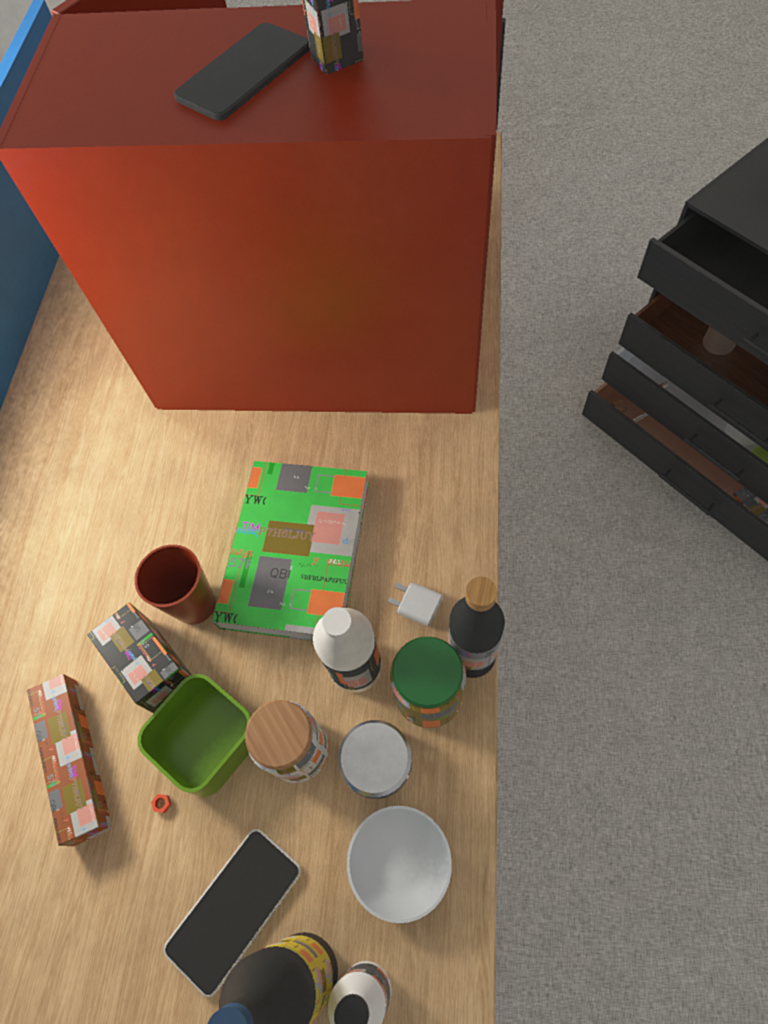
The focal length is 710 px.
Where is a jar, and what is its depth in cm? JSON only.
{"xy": [286, 741], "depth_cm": 74.5}
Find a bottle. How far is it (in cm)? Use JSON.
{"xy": [348, 649], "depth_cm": 75.4}
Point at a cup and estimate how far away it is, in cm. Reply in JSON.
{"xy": [174, 582], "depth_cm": 93.2}
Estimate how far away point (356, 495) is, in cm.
96.8
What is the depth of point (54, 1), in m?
2.754
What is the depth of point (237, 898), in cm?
78.2
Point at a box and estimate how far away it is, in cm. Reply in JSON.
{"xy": [139, 657], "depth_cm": 84.5}
